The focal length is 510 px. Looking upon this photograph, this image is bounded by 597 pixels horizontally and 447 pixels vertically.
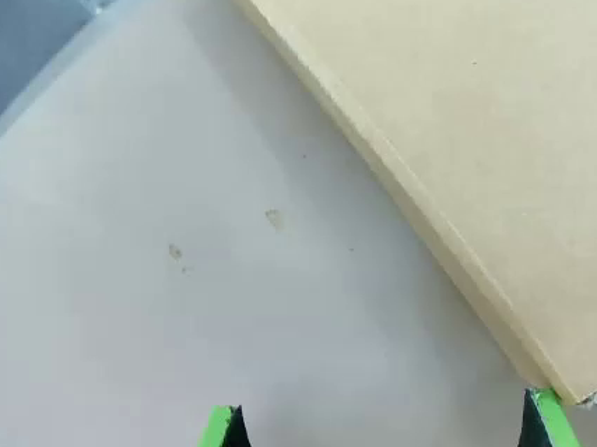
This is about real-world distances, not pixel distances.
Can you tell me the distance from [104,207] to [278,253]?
0.384 ft

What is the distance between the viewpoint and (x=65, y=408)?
27.7 cm

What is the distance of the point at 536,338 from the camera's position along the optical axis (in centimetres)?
11.9

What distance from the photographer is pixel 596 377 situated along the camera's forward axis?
0.366 feet

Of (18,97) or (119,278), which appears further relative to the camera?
(18,97)

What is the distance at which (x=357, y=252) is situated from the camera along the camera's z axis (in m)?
0.25

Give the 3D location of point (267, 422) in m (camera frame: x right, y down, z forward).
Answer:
(-0.017, 0.100, 0.243)

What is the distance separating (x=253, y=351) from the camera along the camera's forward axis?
0.25 meters

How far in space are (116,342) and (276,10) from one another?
0.20 meters

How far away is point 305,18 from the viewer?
0.15 m

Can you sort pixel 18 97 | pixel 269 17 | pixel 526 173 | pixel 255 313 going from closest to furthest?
pixel 526 173 → pixel 269 17 → pixel 255 313 → pixel 18 97

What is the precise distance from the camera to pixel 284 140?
0.882ft

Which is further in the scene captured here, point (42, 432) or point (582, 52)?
point (42, 432)

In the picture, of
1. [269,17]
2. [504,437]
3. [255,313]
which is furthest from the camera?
[255,313]

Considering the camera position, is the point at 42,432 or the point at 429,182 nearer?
the point at 429,182

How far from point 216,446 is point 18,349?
0.801 ft

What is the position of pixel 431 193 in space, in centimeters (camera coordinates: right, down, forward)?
(3.5, -0.8, 13.3)

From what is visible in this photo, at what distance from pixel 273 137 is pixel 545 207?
17.3 cm

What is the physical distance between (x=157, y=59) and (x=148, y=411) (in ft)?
0.70

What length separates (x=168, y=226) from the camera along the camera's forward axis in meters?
0.28

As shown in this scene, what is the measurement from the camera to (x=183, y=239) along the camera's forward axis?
27.4 cm

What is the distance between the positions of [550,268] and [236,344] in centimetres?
17.3

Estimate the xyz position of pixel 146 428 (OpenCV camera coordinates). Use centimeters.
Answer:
(-8.7, 11.3, 26.0)
